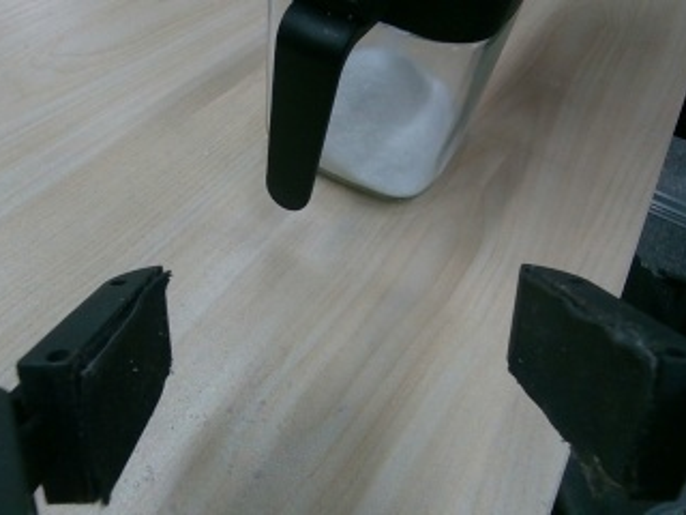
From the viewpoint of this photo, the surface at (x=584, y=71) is 262 millimeters away.
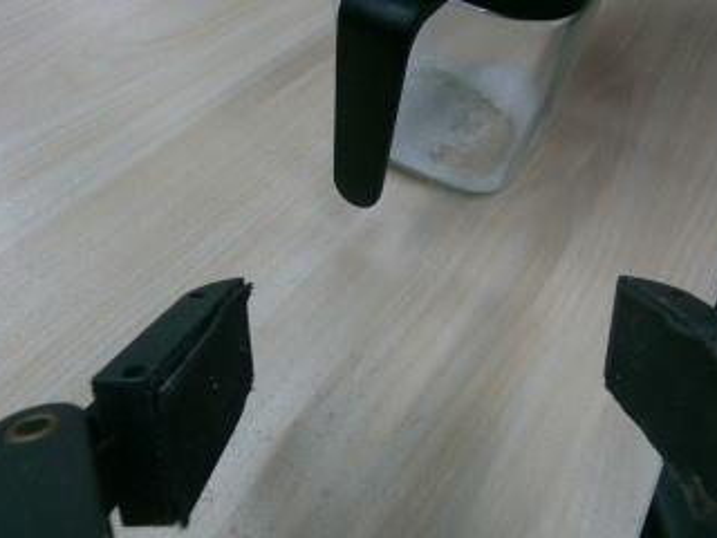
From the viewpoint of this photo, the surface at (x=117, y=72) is 211 millimeters away.
